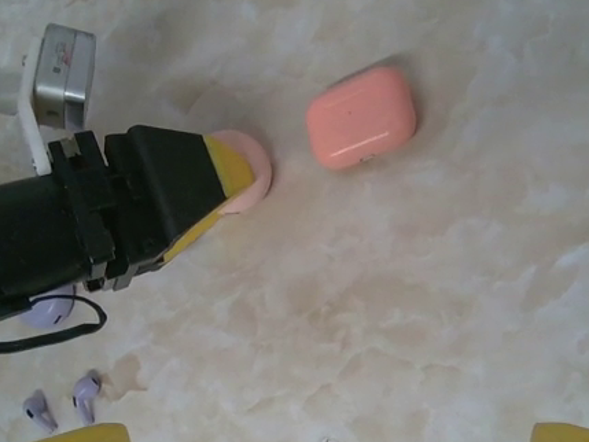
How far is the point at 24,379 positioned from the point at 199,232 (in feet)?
0.77

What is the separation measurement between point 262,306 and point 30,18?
0.36 m

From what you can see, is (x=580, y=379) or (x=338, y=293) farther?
(x=338, y=293)

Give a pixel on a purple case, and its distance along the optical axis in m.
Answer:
[52, 312], 0.391 m

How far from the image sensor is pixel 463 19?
28.1 centimetres

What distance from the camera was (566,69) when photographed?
0.820ft

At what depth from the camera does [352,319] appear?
285 mm

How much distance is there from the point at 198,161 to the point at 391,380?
0.482 feet

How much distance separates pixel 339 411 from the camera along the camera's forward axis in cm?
27.9

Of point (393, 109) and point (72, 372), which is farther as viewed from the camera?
point (72, 372)

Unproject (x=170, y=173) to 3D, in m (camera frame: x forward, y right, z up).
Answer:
(0.263, -0.058, 0.022)

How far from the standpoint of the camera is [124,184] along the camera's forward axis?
25.3 centimetres

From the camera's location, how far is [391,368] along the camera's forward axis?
0.27 metres

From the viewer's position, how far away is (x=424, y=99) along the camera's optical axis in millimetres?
285

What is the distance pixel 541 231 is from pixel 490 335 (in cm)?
5.4

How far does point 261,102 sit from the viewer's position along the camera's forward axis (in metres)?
0.34

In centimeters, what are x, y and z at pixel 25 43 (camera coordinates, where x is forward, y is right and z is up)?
(49.2, -23.5, 15.6)

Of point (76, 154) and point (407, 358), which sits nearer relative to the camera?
point (76, 154)
